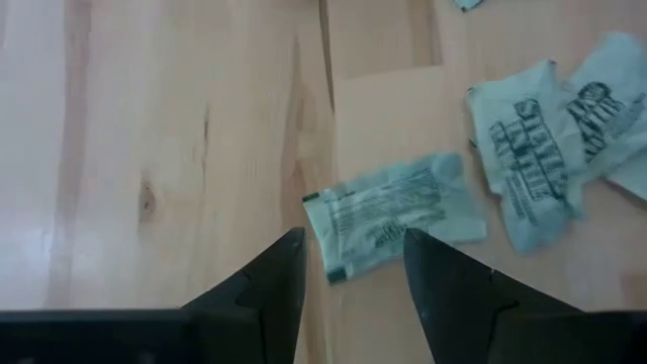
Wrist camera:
Operator: Along the approach vector, what's the offset from the TCP to the green packet at (414, 195)? No need to be exact.
Robot: 0.01 m
Operator: For a straight-on approach to the green packet at (414, 195), what lateral and vertical repositioning does the gripper need first?
A: 0.02 m to the left, 0.01 m up
B: 0.02 m to the right, 0.01 m up
Robot: B
